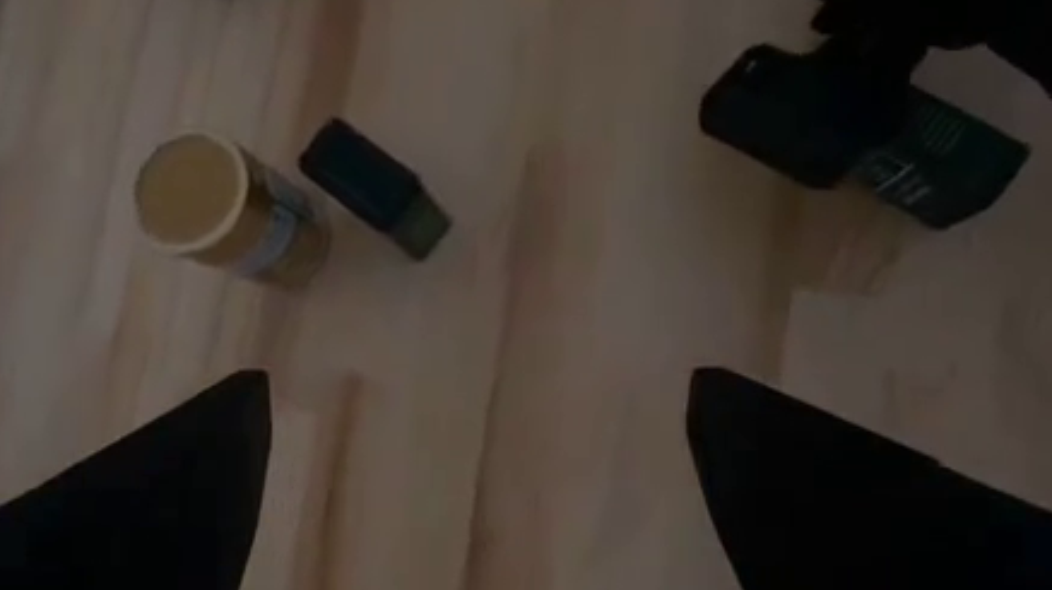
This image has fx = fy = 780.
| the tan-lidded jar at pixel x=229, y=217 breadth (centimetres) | 5.3 |
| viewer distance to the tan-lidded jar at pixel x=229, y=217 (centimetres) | 34.2 |
